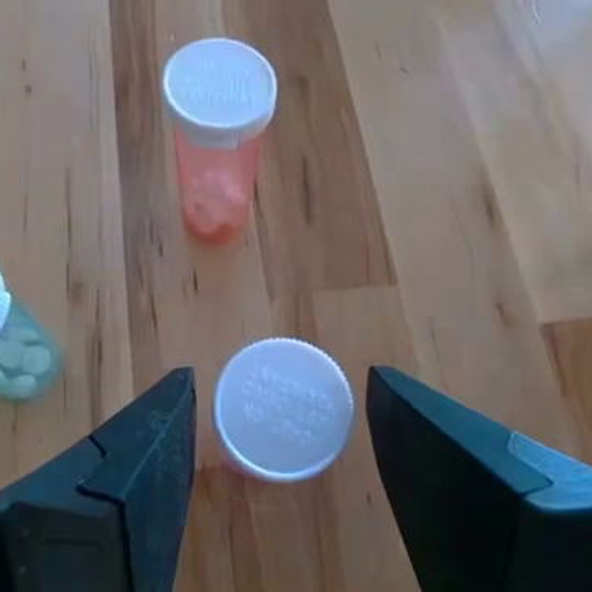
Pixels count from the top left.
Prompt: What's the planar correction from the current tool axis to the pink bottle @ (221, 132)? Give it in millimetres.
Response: 15 left, then 48 up

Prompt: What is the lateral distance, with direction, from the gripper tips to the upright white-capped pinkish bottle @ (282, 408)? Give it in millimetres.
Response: 3 left

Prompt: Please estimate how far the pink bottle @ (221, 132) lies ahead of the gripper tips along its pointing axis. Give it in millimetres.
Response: 30

